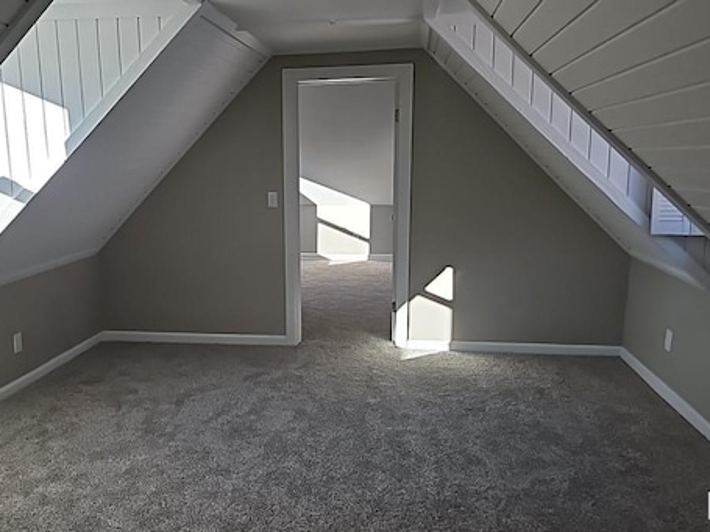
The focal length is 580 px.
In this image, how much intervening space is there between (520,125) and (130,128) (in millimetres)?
2021

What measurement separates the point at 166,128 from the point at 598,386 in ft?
9.15

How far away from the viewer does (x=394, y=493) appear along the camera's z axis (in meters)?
2.19

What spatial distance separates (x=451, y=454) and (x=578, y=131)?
5.22 feet

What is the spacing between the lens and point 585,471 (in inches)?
93.3

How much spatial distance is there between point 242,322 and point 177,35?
2107mm

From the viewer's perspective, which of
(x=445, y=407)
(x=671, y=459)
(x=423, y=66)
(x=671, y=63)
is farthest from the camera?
(x=423, y=66)

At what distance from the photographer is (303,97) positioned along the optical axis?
18.4 ft

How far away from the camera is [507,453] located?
252cm

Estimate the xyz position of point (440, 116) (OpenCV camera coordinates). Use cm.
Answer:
(52, -92, 363)

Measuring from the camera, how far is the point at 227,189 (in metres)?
3.83

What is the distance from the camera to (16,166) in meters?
2.41

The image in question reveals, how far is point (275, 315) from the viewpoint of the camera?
3965 millimetres

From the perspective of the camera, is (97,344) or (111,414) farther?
(97,344)

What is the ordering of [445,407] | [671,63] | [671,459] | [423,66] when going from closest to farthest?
[671,63]
[671,459]
[445,407]
[423,66]

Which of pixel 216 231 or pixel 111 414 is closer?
pixel 111 414

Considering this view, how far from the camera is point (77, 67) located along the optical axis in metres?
2.39

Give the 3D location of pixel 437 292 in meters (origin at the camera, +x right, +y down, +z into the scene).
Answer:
(0.53, 0.17, 3.83)

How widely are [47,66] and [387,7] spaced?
148cm

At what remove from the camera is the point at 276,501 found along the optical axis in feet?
6.96

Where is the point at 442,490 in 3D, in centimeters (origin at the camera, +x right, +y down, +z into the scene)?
(33, 85, 222)

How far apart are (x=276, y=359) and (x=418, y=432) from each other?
128cm

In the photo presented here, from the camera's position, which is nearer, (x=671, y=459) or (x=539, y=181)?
(x=671, y=459)
